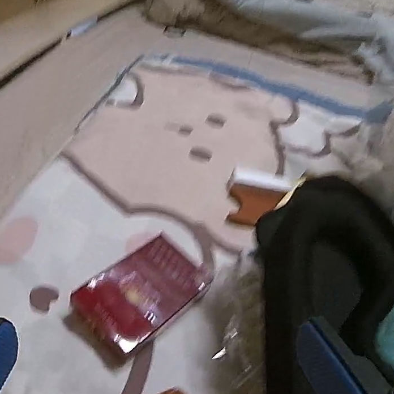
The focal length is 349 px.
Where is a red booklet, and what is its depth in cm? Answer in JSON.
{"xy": [141, 300], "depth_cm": 22.4}
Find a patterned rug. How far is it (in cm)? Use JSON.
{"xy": [158, 130], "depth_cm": 40.3}
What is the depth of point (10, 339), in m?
0.103
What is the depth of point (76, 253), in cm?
26.4
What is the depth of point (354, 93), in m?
0.593
